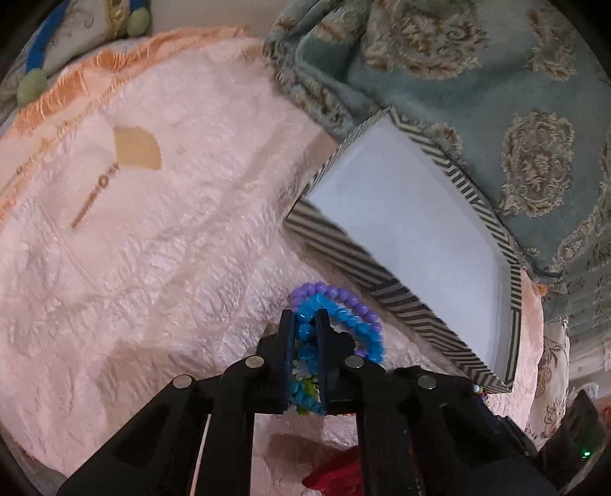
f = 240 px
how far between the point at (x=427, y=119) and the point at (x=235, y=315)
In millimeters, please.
331 mm
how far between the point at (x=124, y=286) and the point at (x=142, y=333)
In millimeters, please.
31 mm
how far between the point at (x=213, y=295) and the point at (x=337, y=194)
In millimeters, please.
124 mm
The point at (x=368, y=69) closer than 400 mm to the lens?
Yes
